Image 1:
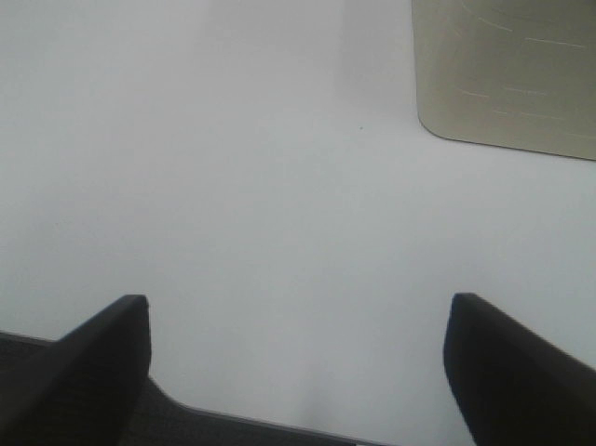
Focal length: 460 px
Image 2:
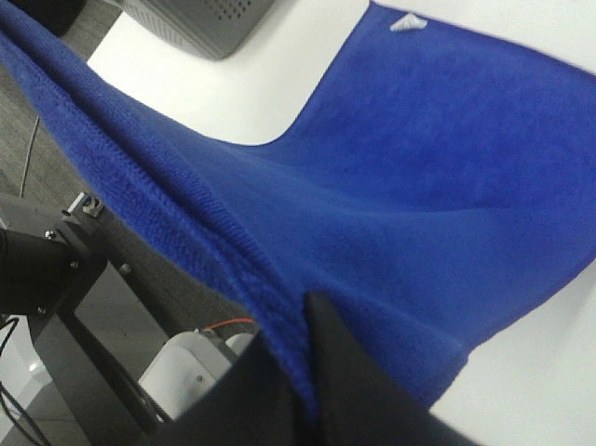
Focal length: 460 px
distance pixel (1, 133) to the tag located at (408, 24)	225.5 cm
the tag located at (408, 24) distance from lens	51.7 cm
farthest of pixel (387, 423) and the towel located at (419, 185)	the towel located at (419, 185)
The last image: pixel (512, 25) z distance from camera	47.9 cm
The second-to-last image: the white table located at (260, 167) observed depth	36.9 cm
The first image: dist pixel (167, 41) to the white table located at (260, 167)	17.5 cm
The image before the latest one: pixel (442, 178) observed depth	38.2 cm
